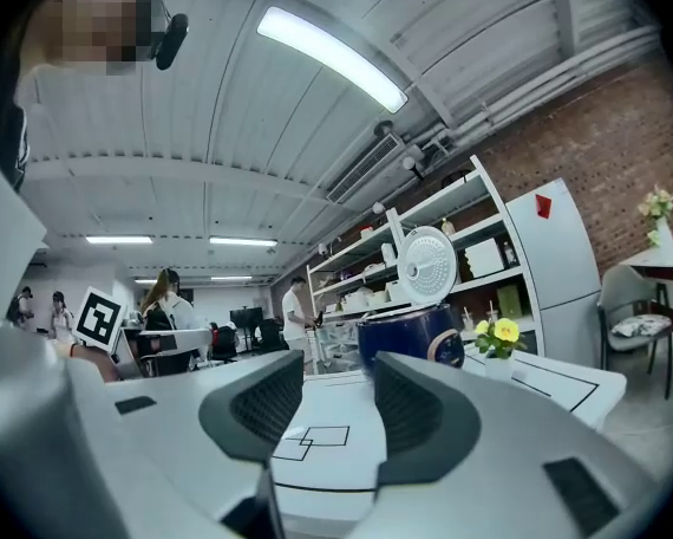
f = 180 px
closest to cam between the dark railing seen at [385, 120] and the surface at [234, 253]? There isn't a dark railing in this view.
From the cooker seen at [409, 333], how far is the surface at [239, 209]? Approximately 305cm
